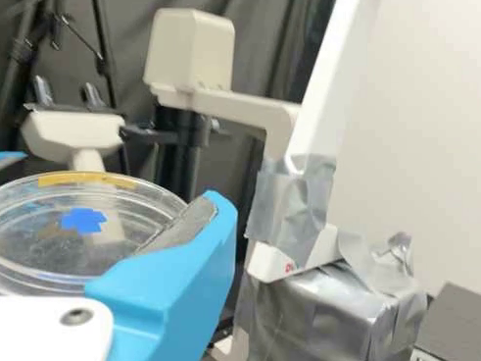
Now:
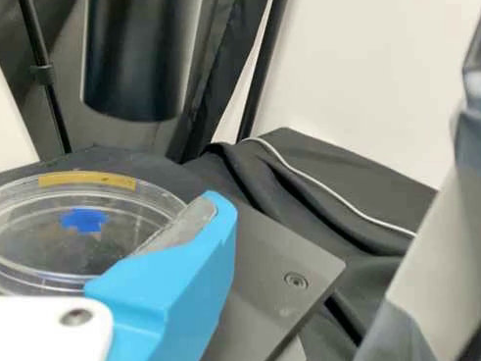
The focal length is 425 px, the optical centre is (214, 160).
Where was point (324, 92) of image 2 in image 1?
[343, 213]
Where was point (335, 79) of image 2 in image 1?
[351, 203]
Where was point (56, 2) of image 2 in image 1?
[140, 150]
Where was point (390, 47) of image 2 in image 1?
[390, 178]
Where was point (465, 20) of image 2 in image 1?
[443, 157]
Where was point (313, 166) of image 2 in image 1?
hidden
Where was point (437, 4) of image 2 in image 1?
[420, 146]
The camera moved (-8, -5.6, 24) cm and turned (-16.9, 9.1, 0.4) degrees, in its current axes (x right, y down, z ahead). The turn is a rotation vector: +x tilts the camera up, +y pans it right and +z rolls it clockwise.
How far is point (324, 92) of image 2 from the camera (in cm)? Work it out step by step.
Same point in image 1: (343, 213)
Lens distortion: small
Without the rotation = (343, 213) rotated by (16.9, -9.1, -0.4) degrees = (272, 86)
Parallax in x = 272 - 324 = -52 px
Pixels from centre = 272 - 214 = 58 px
Depth = (focal length * move right - pixels from centre * move ahead) / parallax = (425 * (-8) - 58 * 24) / (-52) = (-3400 - 1392) / (-52) = -4792 / (-52) = 92.2 cm
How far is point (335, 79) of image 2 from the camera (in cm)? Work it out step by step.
Same point in image 1: (351, 203)
Lens distortion: small
Without the rotation = (351, 203) rotated by (16.9, -9.1, -0.4) degrees = (280, 76)
Parallax in x = 280 - 335 = -55 px
Pixels from centre = 280 - 214 = 66 px
Depth = (focal length * move right - pixels from centre * move ahead) / parallax = (425 * (-8) - 66 * 24) / (-55) = (-3400 - 1584) / (-55) = -4984 / (-55) = 90.6 cm
